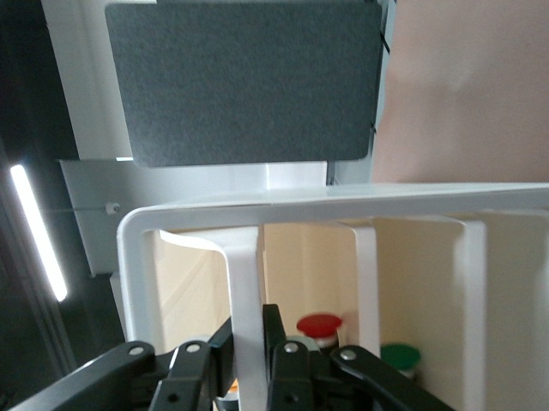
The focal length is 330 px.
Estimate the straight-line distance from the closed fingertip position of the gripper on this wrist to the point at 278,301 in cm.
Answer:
13.8

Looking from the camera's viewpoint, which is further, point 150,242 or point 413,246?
point 413,246

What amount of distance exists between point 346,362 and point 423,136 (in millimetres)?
402

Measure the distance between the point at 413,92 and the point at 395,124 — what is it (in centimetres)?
7.3

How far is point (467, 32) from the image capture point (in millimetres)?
342

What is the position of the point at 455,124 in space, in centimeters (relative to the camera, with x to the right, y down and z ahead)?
(19.9, -9.5, 36.9)

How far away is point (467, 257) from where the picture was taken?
20.2 centimetres

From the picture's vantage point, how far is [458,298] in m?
0.22

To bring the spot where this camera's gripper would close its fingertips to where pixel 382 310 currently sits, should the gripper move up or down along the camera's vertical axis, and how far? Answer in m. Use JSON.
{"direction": "down", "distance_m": 0.033}

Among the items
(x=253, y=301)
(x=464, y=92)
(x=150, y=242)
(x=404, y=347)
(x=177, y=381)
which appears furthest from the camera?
(x=464, y=92)

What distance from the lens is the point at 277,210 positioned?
181 millimetres

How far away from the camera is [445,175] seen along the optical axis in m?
0.39

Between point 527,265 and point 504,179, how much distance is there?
9.5 centimetres

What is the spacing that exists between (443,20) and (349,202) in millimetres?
336

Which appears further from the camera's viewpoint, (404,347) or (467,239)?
(404,347)

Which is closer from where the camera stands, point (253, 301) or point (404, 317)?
point (253, 301)

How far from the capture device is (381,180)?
602mm

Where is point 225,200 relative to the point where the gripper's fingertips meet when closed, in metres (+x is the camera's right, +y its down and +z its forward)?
(-0.019, -0.067, 0.023)

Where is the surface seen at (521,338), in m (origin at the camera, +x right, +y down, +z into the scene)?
(0.182, 0.097, 0.245)

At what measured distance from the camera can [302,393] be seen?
87 millimetres

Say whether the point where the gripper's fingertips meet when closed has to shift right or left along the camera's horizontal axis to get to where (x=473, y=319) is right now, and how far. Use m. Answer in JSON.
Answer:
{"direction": "right", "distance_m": 0.133}

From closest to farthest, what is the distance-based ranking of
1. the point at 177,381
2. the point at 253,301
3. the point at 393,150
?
the point at 177,381 < the point at 253,301 < the point at 393,150

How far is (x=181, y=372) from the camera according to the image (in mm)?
99

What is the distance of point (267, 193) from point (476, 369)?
0.648 ft

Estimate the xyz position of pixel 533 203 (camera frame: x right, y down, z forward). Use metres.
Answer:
(0.147, -0.003, 0.188)

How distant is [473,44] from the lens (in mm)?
331

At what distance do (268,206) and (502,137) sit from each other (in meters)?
0.25
